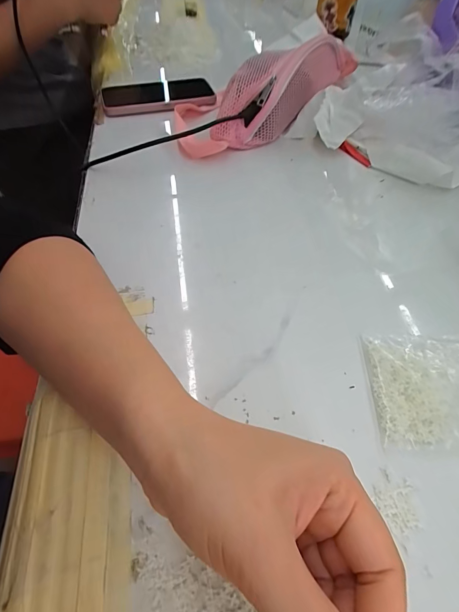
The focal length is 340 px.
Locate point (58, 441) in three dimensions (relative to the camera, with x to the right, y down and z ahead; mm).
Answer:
(-109, 87, 219)

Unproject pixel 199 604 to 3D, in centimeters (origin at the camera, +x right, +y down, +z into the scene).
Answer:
(-1.5, 15.5, 17.7)

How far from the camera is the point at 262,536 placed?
0.119 m

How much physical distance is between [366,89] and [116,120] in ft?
1.075

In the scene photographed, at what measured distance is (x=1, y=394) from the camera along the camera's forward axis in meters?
0.589

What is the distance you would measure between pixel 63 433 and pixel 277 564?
0.537 ft

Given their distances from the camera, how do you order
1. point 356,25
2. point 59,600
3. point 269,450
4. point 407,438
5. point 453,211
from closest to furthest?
1. point 269,450
2. point 59,600
3. point 407,438
4. point 453,211
5. point 356,25

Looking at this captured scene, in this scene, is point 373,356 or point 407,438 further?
point 373,356

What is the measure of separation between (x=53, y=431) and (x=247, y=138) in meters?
0.385

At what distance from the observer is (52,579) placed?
0.178 metres

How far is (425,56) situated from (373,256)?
0.236 meters

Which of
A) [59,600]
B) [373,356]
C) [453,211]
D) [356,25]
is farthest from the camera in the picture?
[356,25]

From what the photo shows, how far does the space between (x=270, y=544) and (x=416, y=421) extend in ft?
0.539

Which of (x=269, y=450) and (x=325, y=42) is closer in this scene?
(x=269, y=450)

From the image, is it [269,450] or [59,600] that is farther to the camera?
[59,600]

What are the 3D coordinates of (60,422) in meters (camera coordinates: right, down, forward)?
(-0.111, 0.077, 0.225)

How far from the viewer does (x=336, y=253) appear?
51.6 centimetres

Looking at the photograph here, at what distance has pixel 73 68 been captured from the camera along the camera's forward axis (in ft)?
2.298

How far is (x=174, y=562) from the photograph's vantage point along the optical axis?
0.188 meters

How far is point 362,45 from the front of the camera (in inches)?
26.16

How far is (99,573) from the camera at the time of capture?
182 millimetres

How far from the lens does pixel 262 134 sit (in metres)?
0.434

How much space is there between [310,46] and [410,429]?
448 mm
